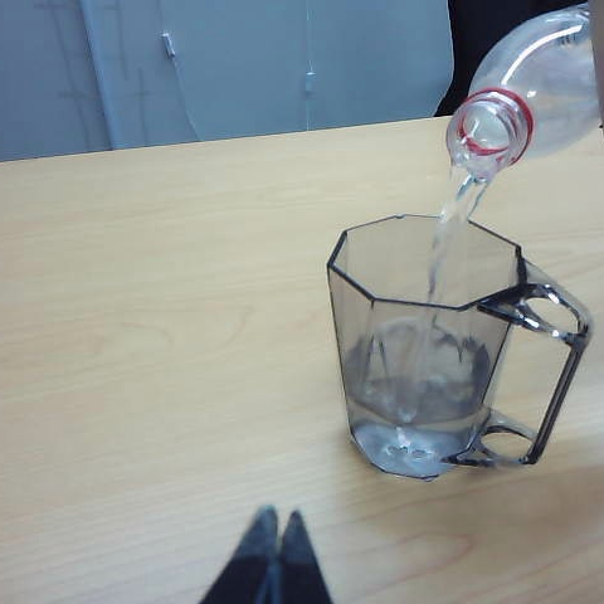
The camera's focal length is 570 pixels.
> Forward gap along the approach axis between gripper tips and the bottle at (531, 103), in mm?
180 millimeters along the approach axis.
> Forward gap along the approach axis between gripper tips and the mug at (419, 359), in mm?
122 millimeters along the approach axis.
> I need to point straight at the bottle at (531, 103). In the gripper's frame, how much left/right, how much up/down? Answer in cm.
It's 8.7 centimeters right and 3.7 centimeters up.
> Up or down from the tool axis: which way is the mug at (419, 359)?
Go down.
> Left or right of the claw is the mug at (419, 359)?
Right, I think.
